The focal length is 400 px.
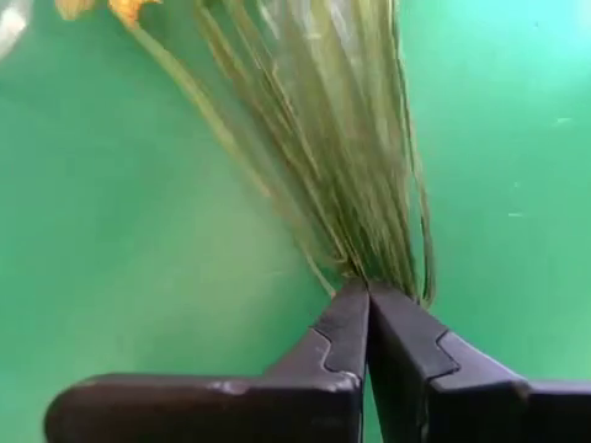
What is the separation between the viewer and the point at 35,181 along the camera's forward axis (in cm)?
12.1

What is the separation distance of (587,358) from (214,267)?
0.11 m

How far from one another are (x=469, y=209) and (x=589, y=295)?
1.76 inches

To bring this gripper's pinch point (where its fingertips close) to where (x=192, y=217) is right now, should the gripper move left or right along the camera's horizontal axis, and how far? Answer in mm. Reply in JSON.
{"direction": "left", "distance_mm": 46}

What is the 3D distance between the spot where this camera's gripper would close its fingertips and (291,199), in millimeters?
32

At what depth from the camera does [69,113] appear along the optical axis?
12.3cm

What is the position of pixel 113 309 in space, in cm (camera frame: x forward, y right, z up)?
(11.7, -5.2, -2.5)

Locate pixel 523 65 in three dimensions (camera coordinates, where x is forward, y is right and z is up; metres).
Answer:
(0.126, 0.075, 0.051)

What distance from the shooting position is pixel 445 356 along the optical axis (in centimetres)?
6.2

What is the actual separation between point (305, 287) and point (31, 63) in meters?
0.11

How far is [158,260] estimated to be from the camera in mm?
117

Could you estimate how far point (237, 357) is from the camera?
11.3 centimetres

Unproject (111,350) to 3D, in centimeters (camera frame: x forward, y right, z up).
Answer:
(11.5, -5.2, -3.7)

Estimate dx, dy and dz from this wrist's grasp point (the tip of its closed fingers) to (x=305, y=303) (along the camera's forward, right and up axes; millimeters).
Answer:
(6, -13, -3)

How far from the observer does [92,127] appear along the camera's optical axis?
123 mm

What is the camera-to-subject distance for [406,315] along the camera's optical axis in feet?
0.26

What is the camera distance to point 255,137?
0.394ft

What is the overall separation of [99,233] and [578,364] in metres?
0.15

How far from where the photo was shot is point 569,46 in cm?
12.8

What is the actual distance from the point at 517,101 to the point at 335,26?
2.47 inches

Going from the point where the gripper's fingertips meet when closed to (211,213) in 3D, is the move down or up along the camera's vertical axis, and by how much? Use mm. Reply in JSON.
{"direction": "up", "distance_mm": 22}

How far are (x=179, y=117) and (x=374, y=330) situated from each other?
86 millimetres
